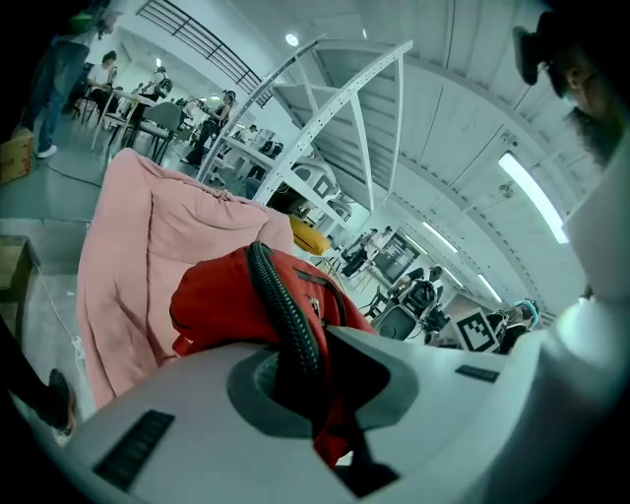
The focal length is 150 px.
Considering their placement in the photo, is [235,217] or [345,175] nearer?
[235,217]

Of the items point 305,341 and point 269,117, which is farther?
point 269,117

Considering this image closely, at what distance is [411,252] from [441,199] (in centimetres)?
175.0

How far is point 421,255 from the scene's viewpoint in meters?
3.840

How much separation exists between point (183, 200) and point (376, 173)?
2139 millimetres

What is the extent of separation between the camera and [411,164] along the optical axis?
2.375 meters

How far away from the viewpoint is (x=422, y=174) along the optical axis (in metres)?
2.303

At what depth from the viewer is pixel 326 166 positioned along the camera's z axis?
3.183 feet

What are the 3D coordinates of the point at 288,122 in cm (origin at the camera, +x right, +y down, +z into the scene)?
(-91.7, -441.1, 405.2)

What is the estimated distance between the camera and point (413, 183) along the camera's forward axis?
9.460 feet

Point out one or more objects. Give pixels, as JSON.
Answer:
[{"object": "small round ceiling lamp", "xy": [290, 38]}, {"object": "dark metal railing", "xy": [192, 38]}]

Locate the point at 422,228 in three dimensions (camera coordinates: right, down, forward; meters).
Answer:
(3.063, -0.682, 3.716)

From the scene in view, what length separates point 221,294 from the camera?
0.299 feet

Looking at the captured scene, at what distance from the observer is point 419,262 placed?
12.659 ft

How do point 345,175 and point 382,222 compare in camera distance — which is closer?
point 345,175

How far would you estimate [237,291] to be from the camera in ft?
0.298

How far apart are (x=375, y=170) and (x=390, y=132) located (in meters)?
0.832

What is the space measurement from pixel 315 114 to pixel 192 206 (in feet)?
1.642
